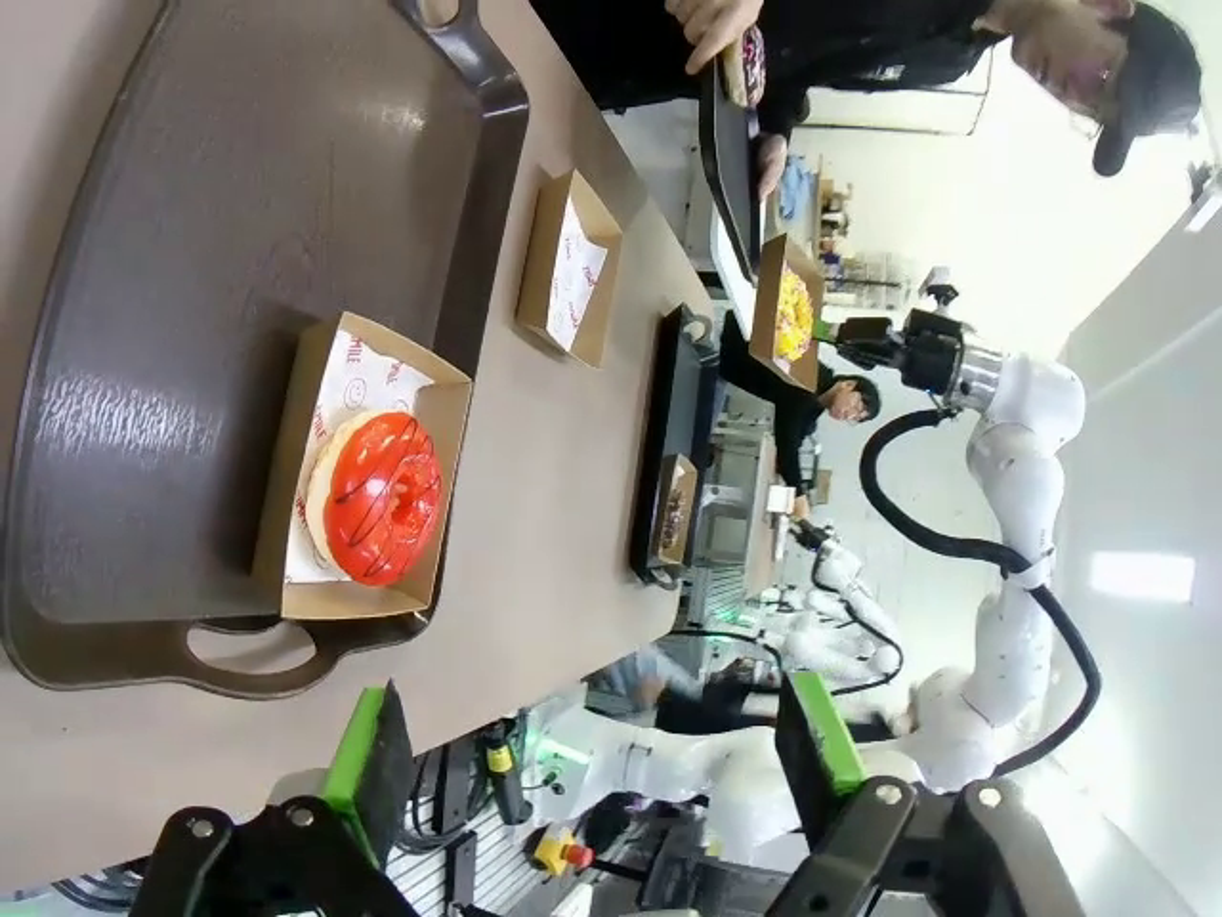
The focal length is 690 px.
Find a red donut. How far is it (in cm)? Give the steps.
Pixel: (375, 478)
Edges: (373, 413), (373, 585)
Size in the image = 585 − 413 = 172 px
Real size ≈ 9.1 cm
Depth = focal length × real size / size in the image = 690 × 9.1 / 172 = 36.5 cm
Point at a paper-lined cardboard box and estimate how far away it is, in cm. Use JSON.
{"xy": [783, 253], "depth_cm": 65.5}
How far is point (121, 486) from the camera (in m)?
0.232
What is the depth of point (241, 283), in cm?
28.0
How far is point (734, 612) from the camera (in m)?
2.795
